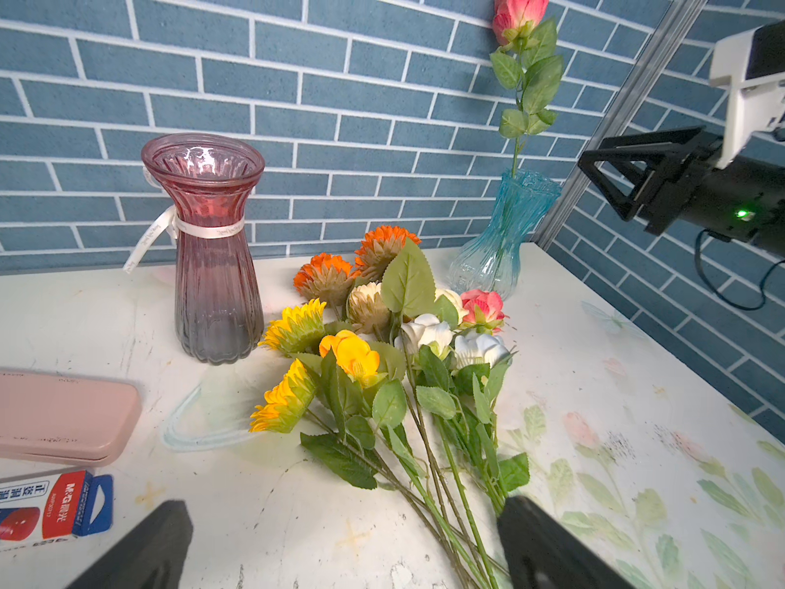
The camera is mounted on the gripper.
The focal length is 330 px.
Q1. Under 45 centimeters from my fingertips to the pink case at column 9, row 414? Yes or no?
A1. Yes

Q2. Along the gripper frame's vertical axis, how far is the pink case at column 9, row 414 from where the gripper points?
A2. Down by 11.5 centimeters

